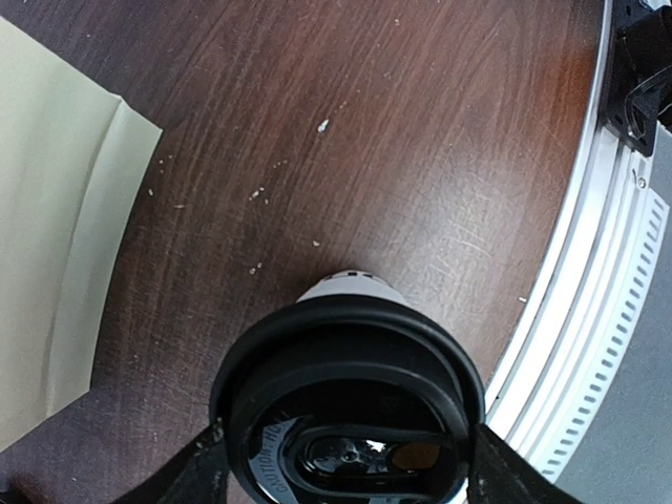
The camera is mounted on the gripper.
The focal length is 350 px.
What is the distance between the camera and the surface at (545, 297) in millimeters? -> 235 mm.
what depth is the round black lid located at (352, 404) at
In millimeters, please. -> 90 mm.
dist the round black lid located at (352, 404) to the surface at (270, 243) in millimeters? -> 148 mm.
